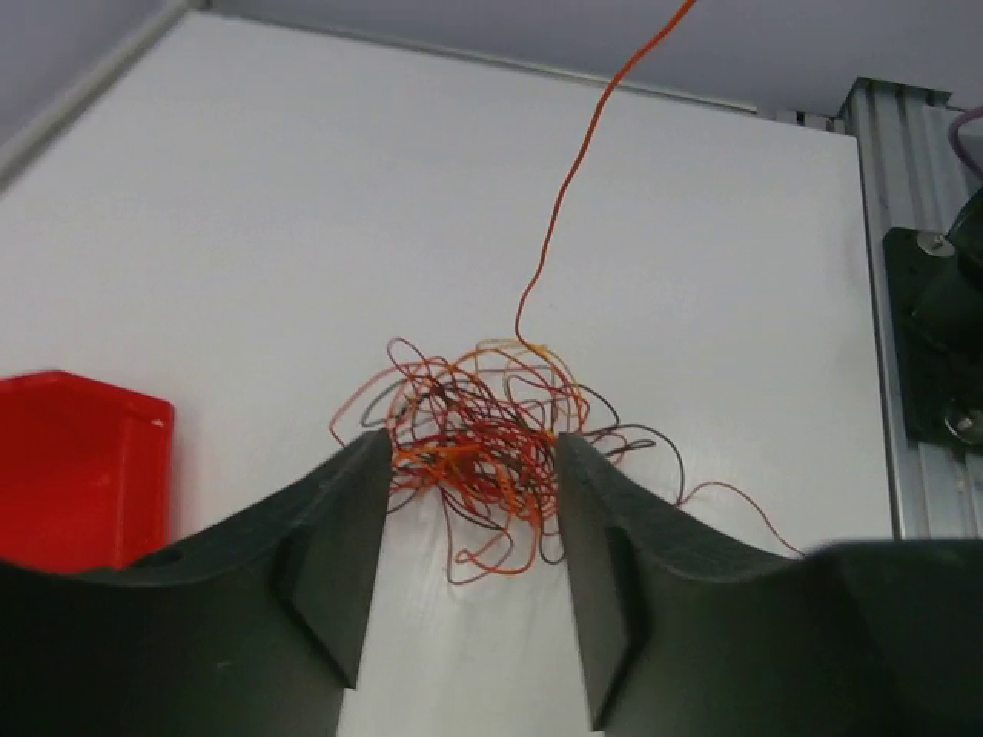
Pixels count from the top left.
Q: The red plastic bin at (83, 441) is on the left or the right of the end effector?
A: Left.
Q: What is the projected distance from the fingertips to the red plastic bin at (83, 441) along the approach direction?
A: Around 114mm.
